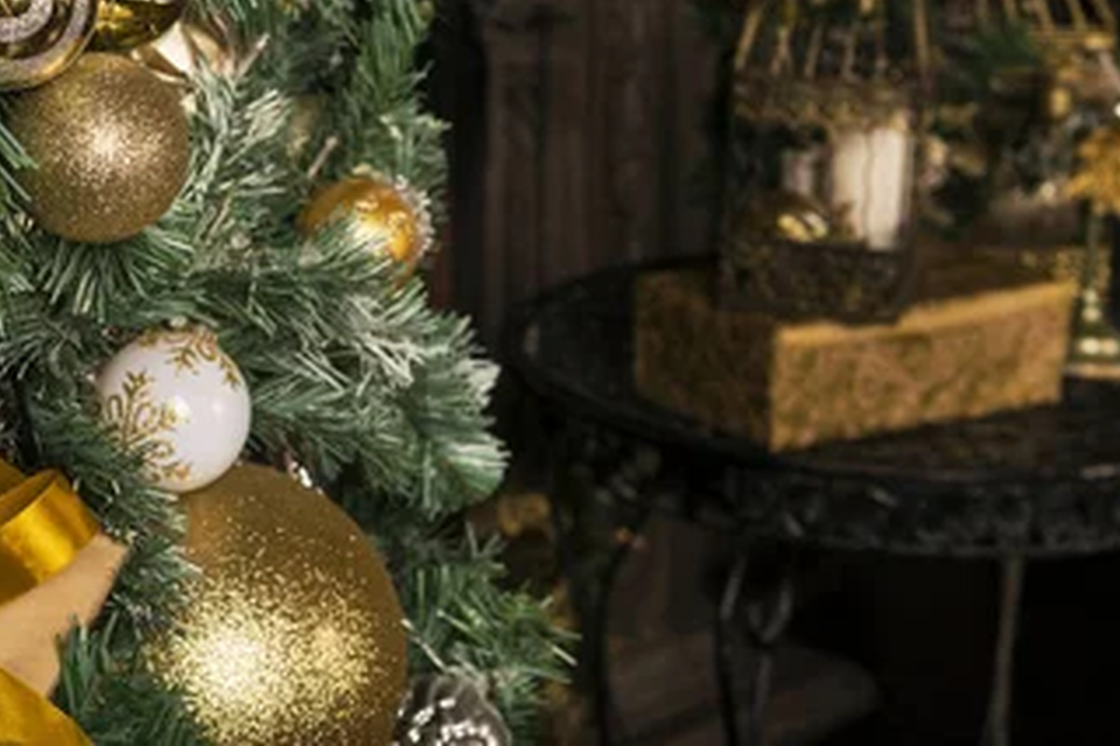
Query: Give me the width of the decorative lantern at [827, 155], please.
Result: 13 cm
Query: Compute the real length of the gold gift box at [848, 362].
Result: 29 cm
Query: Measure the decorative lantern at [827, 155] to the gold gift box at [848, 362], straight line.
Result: 14 cm
